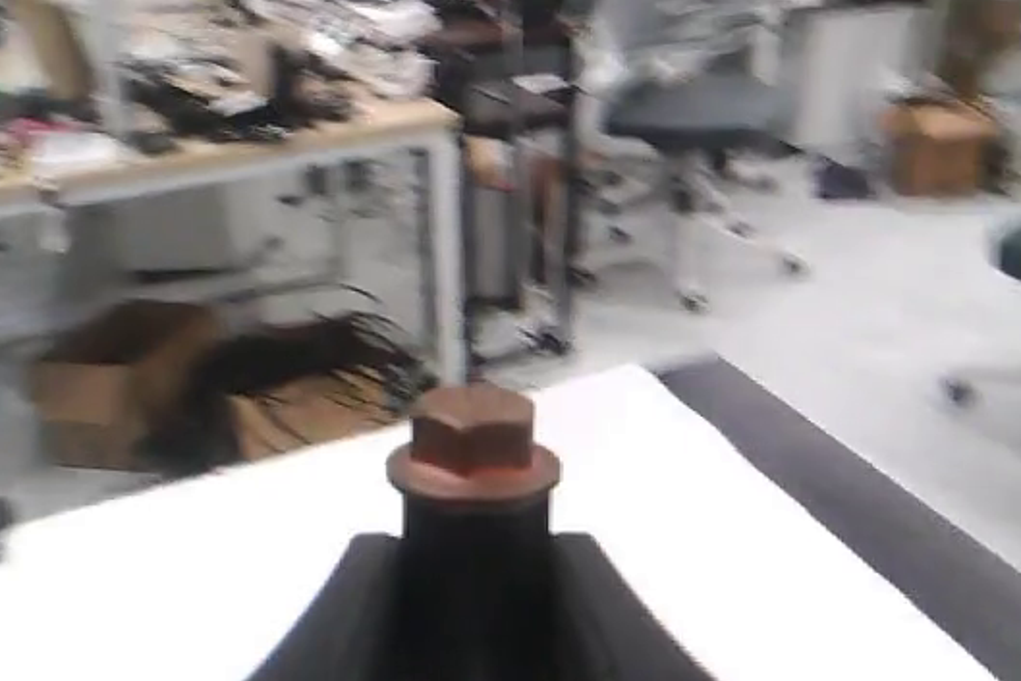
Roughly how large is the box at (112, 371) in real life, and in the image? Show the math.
True span: about 43.2 cm
Edges: (55, 462), (158, 301)
Span in the image = sqrt((158 - 55)^2 + (462 - 301)^2) = 191 px
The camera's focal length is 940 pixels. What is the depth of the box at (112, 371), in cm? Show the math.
Distance = focal length * true span / span in the image = 940 * 43.2 / 191 = 212.6 cm
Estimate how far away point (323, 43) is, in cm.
188.0
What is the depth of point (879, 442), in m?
1.903
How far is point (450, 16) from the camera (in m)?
2.046
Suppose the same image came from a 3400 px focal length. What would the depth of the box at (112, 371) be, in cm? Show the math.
Distance = focal length * true span / span in the image = 3400 * 43.2 / 191 = 769.0 cm
